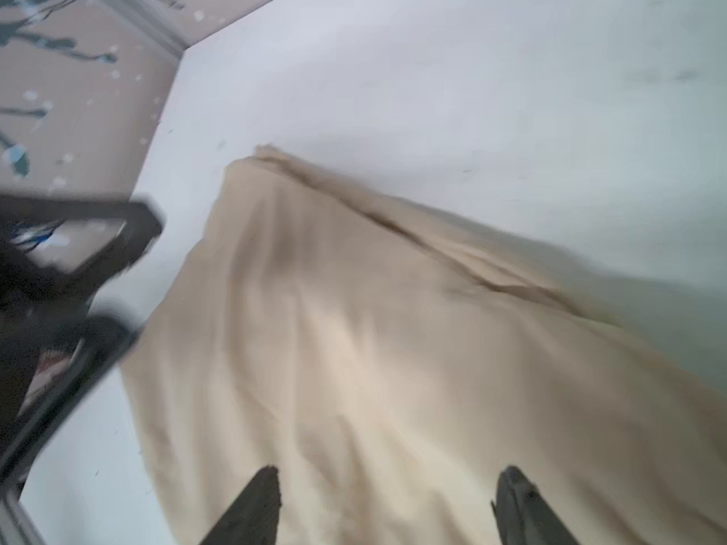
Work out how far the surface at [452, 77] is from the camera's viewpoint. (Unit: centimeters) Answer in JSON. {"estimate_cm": 30.2}
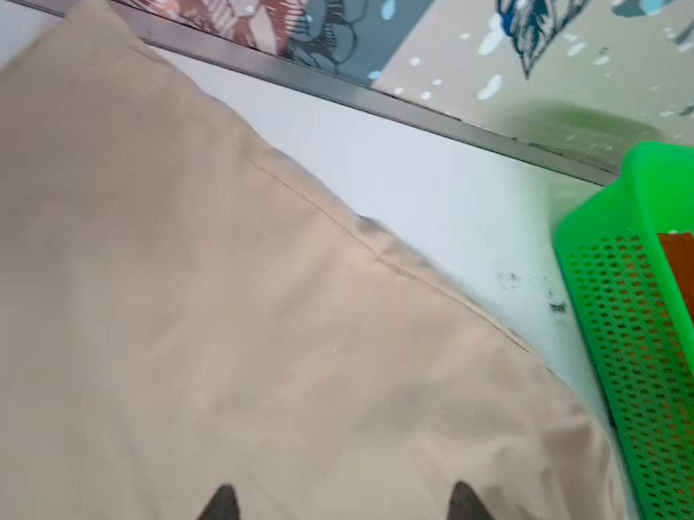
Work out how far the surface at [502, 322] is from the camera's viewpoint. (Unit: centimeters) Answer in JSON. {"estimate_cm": 37.5}
